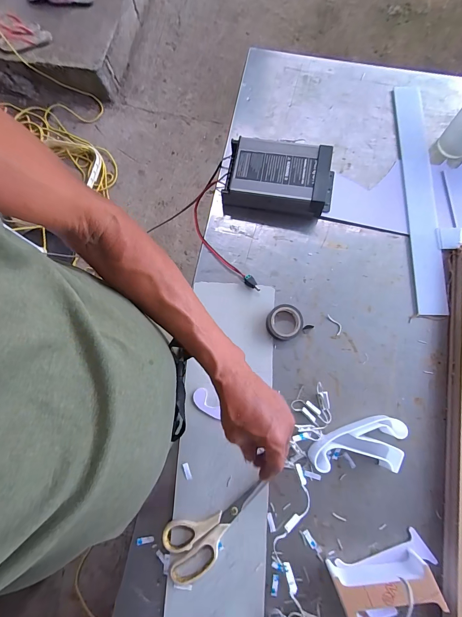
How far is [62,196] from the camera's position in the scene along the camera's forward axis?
26.2 centimetres

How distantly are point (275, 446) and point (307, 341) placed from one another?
208 mm

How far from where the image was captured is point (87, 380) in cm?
25.3

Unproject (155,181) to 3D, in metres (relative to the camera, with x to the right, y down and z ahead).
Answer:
(-0.355, -0.594, 1.435)

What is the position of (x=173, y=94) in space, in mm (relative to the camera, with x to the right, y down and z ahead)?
(-283, -1045, 1499)

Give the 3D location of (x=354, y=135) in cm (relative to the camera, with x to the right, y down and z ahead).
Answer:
(23.5, -32.8, 58.3)

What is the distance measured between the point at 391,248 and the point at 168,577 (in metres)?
0.623

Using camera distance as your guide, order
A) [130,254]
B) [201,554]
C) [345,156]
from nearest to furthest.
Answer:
1. [130,254]
2. [201,554]
3. [345,156]

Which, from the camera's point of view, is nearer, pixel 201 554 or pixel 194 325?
pixel 194 325

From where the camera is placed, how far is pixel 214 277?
1.743ft

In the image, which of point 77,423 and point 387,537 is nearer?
point 77,423

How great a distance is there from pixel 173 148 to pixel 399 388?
1442mm

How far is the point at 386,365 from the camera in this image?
19.44 inches

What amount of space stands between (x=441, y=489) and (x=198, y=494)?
14.31 inches

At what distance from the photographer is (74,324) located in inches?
9.97

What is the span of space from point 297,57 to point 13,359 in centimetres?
73.4

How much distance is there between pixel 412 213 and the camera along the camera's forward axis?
21.69 inches

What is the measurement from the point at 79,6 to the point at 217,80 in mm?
689

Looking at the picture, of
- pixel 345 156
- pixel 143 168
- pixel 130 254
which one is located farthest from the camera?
pixel 143 168

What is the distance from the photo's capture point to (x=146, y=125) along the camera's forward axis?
149.2 centimetres

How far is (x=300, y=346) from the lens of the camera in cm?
50.1

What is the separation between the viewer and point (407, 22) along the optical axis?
66.81 inches

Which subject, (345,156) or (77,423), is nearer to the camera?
(77,423)
